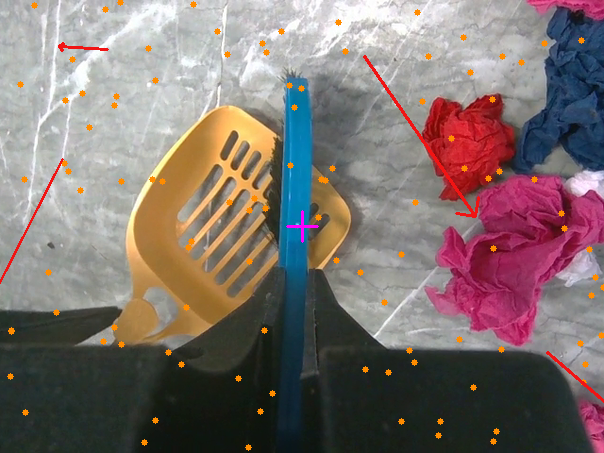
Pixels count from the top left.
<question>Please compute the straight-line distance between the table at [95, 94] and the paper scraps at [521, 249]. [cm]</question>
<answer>~27.3 cm</answer>
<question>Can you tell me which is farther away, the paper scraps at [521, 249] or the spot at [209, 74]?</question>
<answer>the spot at [209, 74]</answer>
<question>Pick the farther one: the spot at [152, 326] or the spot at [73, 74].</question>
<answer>the spot at [73, 74]</answer>
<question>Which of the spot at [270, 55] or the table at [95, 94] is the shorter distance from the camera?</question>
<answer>the spot at [270, 55]</answer>
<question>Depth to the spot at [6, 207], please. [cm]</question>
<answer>~36.9 cm</answer>
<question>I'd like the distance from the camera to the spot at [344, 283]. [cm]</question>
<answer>~23.5 cm</answer>
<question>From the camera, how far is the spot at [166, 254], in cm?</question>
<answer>~24.5 cm</answer>
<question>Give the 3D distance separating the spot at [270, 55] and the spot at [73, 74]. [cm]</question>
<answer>~15.6 cm</answer>
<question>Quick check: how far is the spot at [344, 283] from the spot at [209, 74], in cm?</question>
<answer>~14.2 cm</answer>
